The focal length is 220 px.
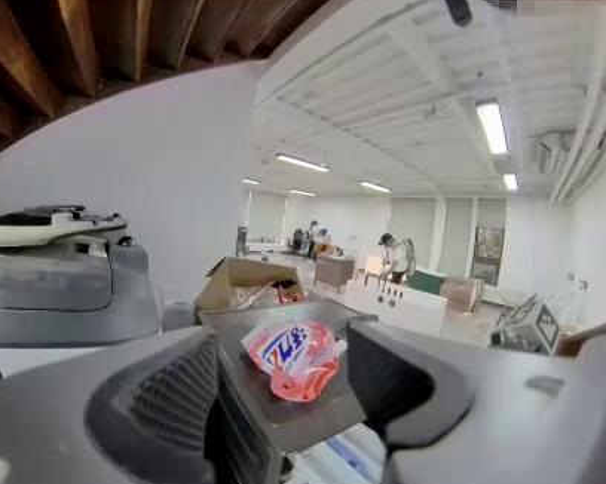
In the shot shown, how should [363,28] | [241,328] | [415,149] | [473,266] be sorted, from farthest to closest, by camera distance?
[473,266], [415,149], [363,28], [241,328]

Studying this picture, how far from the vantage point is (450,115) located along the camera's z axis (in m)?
2.135

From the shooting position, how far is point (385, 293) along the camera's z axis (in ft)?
10.875

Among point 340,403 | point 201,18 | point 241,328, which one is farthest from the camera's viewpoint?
point 201,18

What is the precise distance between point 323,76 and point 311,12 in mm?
824

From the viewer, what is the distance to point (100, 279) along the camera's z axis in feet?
0.855

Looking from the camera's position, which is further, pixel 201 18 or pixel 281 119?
pixel 281 119

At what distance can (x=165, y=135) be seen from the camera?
46.41 inches

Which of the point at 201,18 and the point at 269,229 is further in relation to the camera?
the point at 269,229

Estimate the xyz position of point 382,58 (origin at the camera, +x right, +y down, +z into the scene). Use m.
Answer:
(0.709, -1.510, 1.480)

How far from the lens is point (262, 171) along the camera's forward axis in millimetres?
4743

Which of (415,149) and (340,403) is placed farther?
(415,149)

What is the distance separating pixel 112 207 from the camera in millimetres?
1053

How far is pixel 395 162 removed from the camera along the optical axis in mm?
3999

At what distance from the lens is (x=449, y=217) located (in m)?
5.238

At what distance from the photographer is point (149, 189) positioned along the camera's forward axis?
1187 millimetres

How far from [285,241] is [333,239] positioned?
4.158ft

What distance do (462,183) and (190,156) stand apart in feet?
17.910

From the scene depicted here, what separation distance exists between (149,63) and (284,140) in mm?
2794

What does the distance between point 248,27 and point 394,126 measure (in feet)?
7.698

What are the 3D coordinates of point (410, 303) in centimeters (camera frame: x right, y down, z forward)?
(150.9, 87.8, 300.6)

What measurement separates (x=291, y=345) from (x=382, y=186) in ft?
17.242

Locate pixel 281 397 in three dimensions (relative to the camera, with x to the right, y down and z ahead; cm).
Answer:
(-3.5, 29.6, 38.5)
